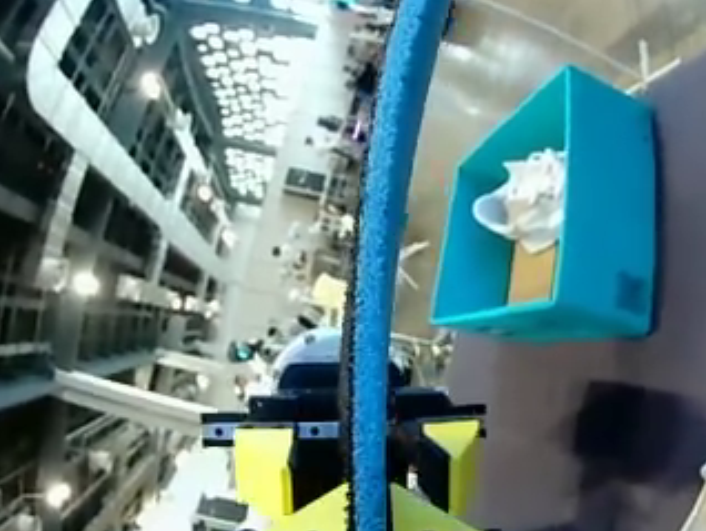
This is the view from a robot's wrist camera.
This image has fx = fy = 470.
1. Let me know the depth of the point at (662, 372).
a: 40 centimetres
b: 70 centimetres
a
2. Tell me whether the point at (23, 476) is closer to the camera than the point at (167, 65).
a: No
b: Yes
b
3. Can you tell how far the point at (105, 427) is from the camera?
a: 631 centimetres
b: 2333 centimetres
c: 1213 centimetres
a
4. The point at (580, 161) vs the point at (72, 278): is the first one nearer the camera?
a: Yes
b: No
a
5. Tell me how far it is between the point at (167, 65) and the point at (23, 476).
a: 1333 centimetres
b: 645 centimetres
b
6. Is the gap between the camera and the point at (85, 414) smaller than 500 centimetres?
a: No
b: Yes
a
